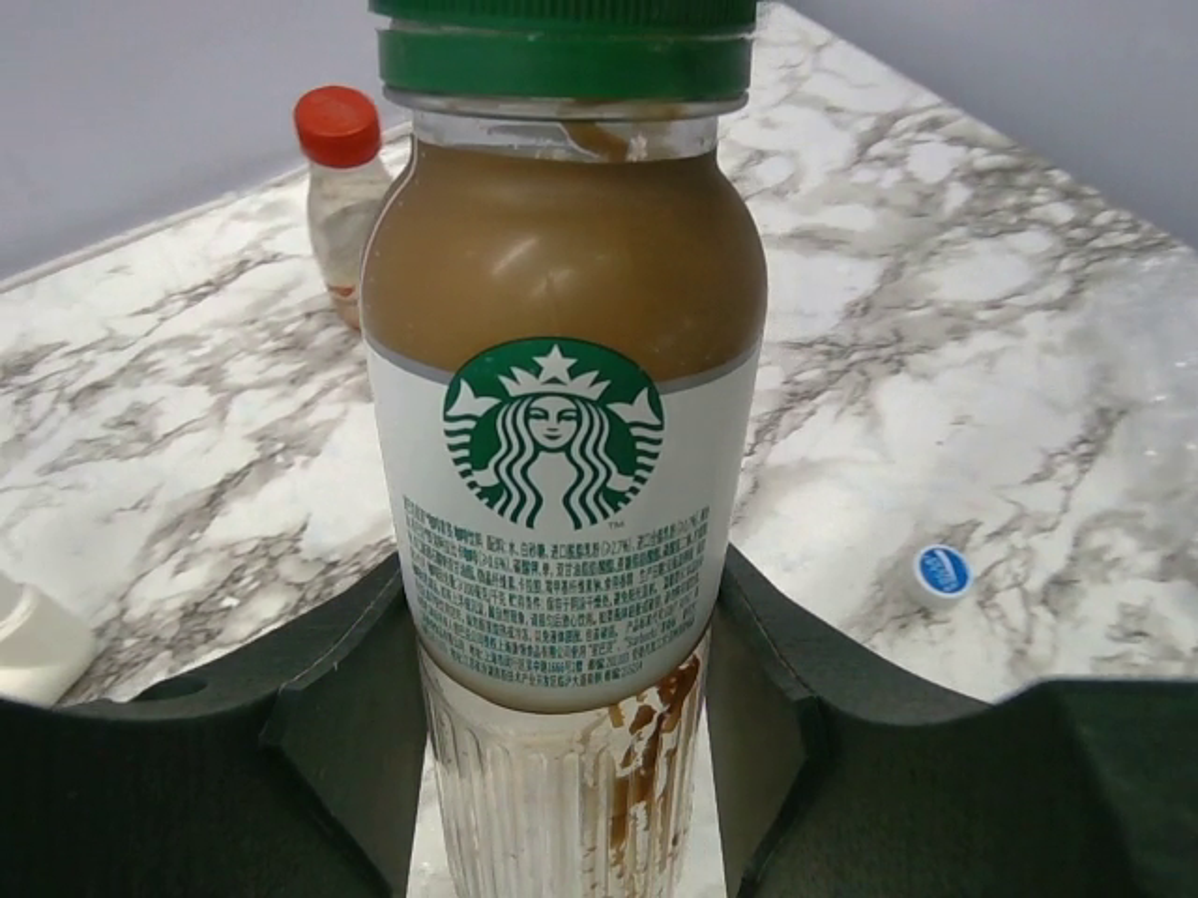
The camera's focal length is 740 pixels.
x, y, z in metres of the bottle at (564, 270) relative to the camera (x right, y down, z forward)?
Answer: (-0.004, -0.019, 0.075)
